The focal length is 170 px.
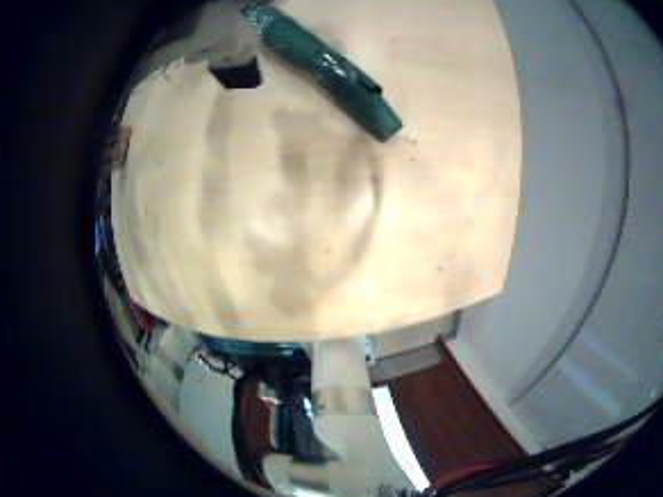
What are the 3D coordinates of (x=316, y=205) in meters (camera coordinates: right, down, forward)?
(-0.019, -0.049, 0.201)

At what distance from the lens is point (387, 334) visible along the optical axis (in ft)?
3.892

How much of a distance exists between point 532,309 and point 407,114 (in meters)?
0.980

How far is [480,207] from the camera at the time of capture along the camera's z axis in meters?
0.177

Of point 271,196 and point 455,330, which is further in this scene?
point 455,330

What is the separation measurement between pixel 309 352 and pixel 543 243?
35.60 inches

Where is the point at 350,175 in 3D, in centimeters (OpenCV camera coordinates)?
(1.8, -8.1, 18.4)

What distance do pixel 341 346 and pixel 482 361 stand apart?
130.4cm

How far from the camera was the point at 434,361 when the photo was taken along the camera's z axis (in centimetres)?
114.9

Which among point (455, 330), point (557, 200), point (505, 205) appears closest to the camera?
point (505, 205)

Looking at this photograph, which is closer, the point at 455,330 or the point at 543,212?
the point at 543,212

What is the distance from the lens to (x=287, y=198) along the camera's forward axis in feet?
0.663

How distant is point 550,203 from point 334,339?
85.0 centimetres

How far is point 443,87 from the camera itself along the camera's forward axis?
0.396 ft

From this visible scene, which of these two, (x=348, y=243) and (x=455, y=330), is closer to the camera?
(x=348, y=243)

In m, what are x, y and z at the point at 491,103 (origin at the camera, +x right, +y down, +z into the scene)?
(0.208, -0.210, 0.109)

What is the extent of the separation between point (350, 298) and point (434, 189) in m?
0.192

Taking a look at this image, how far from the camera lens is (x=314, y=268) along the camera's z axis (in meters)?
0.234

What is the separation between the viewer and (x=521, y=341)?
0.469 meters

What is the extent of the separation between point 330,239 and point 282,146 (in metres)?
0.122

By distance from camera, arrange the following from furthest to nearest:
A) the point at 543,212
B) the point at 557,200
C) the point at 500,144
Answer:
the point at 543,212
the point at 557,200
the point at 500,144

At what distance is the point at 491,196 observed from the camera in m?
0.167

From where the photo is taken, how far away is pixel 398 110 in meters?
0.146
